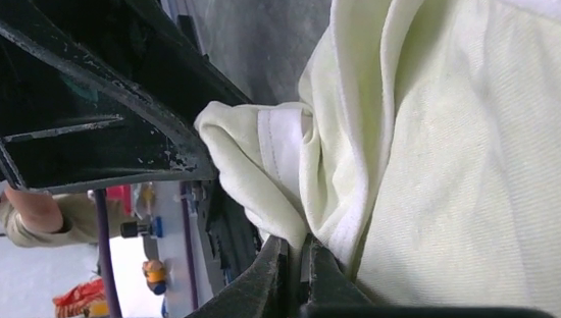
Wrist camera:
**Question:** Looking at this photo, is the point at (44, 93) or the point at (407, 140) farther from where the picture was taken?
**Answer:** point at (44, 93)

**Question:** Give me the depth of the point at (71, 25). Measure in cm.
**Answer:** 19.6

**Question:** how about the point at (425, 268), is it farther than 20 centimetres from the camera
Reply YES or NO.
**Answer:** NO

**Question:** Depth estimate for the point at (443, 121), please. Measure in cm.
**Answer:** 9.4

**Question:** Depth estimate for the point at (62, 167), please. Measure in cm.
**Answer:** 18.4

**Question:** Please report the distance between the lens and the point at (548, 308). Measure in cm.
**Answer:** 5.8

